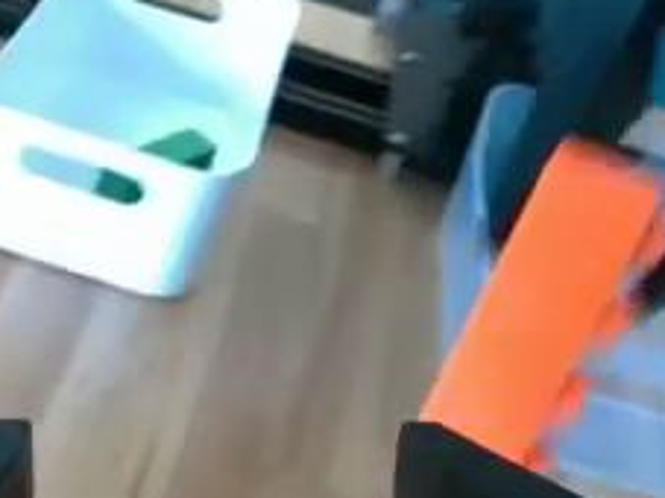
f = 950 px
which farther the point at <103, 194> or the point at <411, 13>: point at <411, 13>
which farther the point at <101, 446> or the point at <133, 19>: point at <133, 19>
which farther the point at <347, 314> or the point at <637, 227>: point at <347, 314>
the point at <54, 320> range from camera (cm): 41
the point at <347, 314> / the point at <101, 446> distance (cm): 15
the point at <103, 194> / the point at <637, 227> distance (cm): 27
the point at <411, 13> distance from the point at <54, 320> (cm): 39
